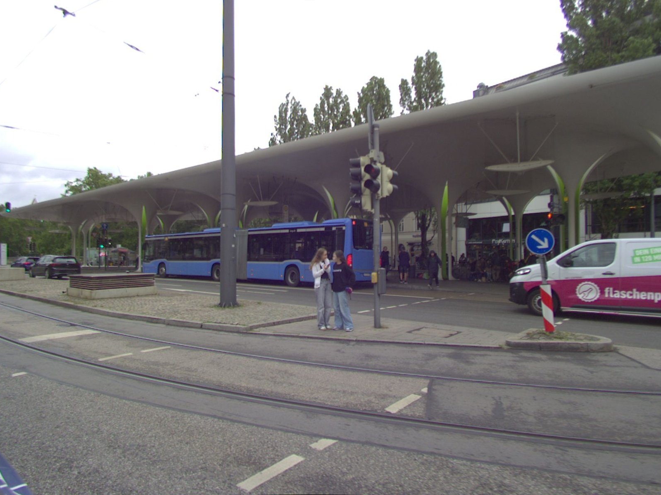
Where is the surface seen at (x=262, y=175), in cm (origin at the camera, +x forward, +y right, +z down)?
(2474, -413, -426)

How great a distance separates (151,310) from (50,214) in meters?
42.3

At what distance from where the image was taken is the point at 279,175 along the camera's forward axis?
24.1 metres

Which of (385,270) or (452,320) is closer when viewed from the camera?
(385,270)

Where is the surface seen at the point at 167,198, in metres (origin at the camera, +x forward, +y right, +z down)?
(34.46, -13.85, -4.07)

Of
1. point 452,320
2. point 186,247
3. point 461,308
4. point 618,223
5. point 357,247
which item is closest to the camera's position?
point 452,320

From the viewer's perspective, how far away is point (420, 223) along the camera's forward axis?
160 ft

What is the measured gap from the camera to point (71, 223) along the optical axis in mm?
45704

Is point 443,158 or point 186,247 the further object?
point 186,247

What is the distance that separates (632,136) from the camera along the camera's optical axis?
15534 mm

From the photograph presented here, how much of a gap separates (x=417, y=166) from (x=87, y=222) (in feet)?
133

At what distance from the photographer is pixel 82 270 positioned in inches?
913

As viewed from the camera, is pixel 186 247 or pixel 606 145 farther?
pixel 186 247

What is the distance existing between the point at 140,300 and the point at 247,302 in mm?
3467

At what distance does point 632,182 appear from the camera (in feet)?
107

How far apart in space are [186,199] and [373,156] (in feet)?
97.5

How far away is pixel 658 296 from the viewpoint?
29.6ft

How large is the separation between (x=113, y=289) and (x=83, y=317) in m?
2.89

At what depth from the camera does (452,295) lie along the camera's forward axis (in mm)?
16615

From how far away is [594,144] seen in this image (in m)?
18.4

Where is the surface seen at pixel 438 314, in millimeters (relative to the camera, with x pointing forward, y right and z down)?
(10701, 2757, 1658)

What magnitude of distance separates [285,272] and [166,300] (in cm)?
788

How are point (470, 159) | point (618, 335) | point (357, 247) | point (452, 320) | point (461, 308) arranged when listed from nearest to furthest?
point (618, 335)
point (452, 320)
point (461, 308)
point (357, 247)
point (470, 159)
